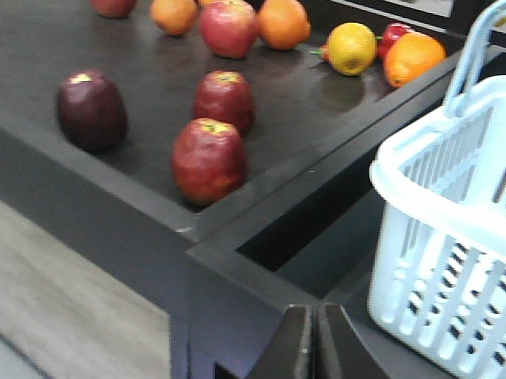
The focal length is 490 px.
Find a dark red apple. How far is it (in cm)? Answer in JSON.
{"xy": [209, 164], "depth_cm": 48.0}
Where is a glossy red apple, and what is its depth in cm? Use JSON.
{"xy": [223, 96], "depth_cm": 58.6}
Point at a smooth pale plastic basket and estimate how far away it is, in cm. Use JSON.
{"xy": [503, 269], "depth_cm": 29.9}
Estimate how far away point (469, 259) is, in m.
0.310
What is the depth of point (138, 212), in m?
0.394
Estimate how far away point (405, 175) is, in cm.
37.6
